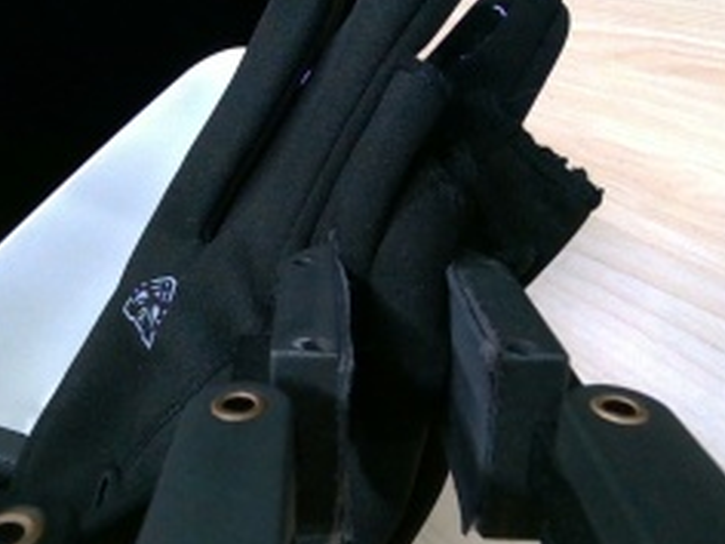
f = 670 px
> The glove near (287, 189) vs the point at (231, 530): is the first one nearer the camera? Write 1 for yes and 0 for no.
0
> Is the distance from the camera to the point at (105, 210) greater than the distance to the point at (87, 413)? Write 1 for yes and 0 for no.
1
> The glove near (287, 189) to the point at (87, 413), how far?
That's roughly 54mm.
